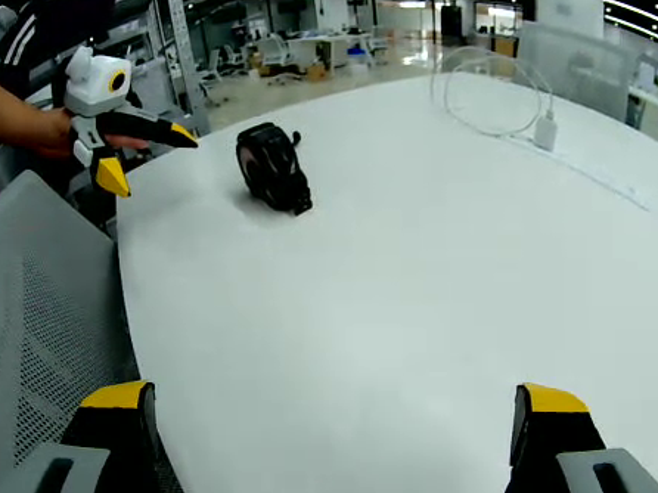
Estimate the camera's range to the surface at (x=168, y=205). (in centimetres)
approx. 37.7 cm
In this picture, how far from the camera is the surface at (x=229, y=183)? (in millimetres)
approx. 396 mm
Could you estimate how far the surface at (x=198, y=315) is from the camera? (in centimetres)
approx. 23.3 cm
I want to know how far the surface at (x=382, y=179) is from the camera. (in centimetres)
approx. 35.7 cm
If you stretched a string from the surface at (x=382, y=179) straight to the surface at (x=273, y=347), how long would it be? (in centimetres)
approx. 23.5 cm
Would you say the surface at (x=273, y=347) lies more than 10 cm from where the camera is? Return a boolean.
true
